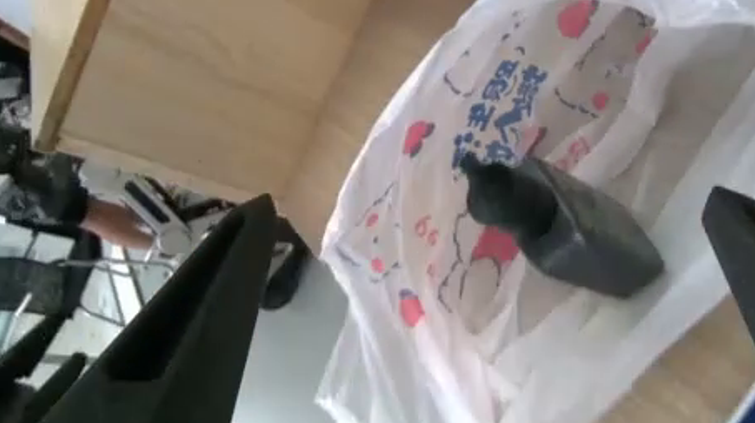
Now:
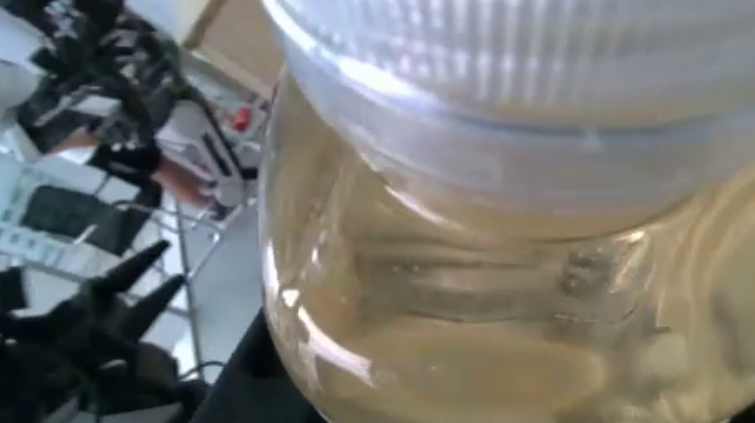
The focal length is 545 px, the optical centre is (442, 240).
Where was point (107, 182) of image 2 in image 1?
[36, 239]
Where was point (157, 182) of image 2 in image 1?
[90, 231]
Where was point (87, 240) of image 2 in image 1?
[27, 310]
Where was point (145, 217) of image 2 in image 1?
[89, 271]
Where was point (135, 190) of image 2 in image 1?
[69, 243]
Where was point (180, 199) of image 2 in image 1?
[121, 243]
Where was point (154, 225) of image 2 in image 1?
[104, 273]
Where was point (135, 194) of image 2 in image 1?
[70, 247]
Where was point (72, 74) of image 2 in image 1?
out of view
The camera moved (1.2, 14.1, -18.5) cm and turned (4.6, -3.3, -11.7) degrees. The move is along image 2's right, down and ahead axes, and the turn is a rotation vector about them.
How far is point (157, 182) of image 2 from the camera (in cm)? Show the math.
In image 1: (90, 231)
Lens distortion: small
With the camera's turn undone = (90, 231) rotated by (-4.6, 3.3, 11.7) degrees = (138, 209)
Shift in y = 209 - 182 = 27 px
Pixels from centre = 209 - 240 = -31 px
Depth = (focal length × move down - pixels from centre × move ahead) / shift = (545 × 14.1 - (-31) × (-18.5)) / 27 = (7684.5 - 573.5) / 27 = 7111 / 27 = 263.4 cm
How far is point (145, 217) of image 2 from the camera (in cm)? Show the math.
In image 1: (89, 271)
Lens distortion: small
With the camera's turn undone = (89, 271) rotated by (-4.6, 3.3, 11.7) degrees = (128, 246)
Shift in y = 246 - 217 = 29 px
Pixels from centre = 246 - 240 = 6 px
Depth = (focal length × move down - pixels from centre × move ahead) / shift = (545 × 14.1 - 6 × (-18.5)) / 29 = (7684.5 - (-111)) / 29 = 7795.5 / 29 = 268.8 cm
